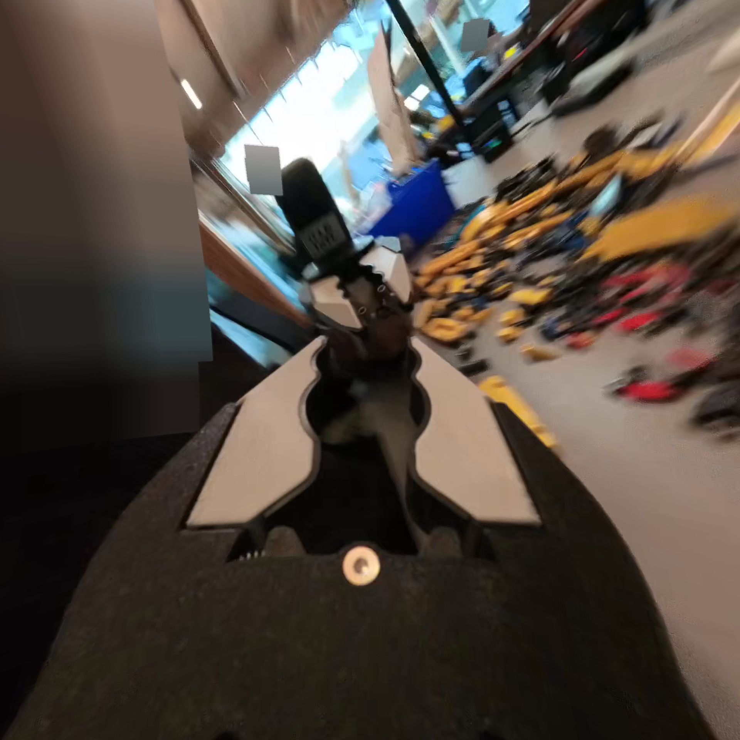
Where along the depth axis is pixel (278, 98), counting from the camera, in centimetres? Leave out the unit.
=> 494.4
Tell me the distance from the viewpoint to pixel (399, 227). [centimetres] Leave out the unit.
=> 59.6
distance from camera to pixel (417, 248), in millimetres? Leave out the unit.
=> 631
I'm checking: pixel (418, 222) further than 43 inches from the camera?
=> nope
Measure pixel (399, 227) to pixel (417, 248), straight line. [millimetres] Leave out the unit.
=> 59
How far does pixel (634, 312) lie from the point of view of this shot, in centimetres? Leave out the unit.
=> 18.8
